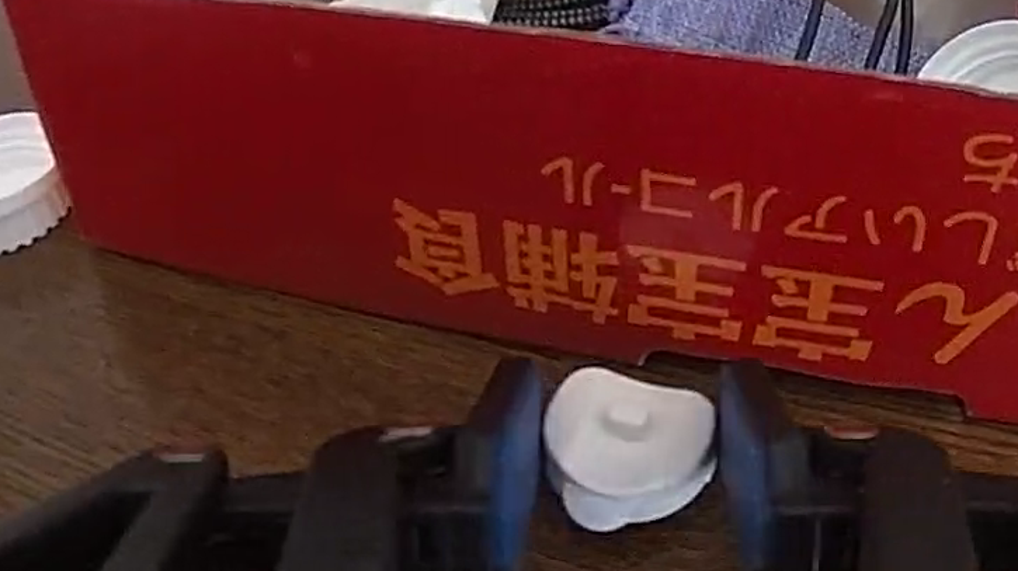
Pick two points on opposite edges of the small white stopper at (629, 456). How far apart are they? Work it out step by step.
Actual span ≈ 1.9 cm
Edge pixels: (629, 376), (629, 526)
Span in the image = 526 - 376 = 150 px
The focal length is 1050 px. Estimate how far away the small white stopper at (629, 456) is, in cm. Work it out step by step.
Depth = focal length * actual span / span in the image = 1050 * 1.9 / 150 = 13.3 cm
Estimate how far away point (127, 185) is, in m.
0.199
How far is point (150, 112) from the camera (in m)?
0.184
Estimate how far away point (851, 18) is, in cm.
24.6
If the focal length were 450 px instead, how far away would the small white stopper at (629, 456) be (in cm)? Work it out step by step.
Depth = focal length * actual span / span in the image = 450 * 1.9 / 150 = 5.7 cm
